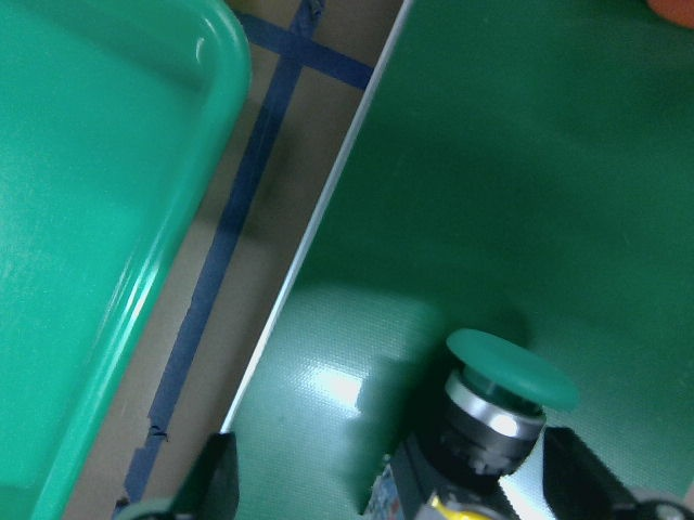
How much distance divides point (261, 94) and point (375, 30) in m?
0.053

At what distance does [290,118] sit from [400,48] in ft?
0.257

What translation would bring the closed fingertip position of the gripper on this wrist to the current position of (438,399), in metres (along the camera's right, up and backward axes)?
(0.016, 0.015, 0.005)

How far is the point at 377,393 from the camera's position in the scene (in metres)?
0.159

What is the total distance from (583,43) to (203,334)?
18.0cm

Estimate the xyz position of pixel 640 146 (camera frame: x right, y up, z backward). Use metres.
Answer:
(0.086, 0.033, -0.148)

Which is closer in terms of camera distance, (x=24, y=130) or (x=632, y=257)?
(x=632, y=257)

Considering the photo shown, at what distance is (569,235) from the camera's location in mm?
152

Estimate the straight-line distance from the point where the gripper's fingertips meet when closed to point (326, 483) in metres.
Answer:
0.024

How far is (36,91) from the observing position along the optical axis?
7.88 inches

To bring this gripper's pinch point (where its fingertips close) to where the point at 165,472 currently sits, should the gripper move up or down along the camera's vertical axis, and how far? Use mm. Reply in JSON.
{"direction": "down", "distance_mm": 41}

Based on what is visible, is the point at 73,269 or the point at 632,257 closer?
the point at 632,257

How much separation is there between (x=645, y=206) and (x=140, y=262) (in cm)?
17.7

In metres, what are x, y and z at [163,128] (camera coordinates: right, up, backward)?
(-0.076, 0.054, -0.205)

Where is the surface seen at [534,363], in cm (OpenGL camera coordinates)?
(5.5, -3.1, -15.1)

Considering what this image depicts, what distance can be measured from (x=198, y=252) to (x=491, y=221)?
0.414 ft

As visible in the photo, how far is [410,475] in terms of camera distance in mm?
141

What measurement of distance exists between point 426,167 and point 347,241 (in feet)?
0.104

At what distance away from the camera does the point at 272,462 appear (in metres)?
0.161

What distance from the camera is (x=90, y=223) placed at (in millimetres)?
210

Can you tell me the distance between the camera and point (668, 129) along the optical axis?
147 millimetres

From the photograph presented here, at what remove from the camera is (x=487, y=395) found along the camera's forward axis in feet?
0.472

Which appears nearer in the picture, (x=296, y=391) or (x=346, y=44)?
(x=296, y=391)

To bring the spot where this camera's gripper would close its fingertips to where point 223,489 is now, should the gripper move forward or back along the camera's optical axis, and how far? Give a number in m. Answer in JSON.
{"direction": "back", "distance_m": 0.030}

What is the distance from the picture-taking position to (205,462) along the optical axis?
12.7 cm
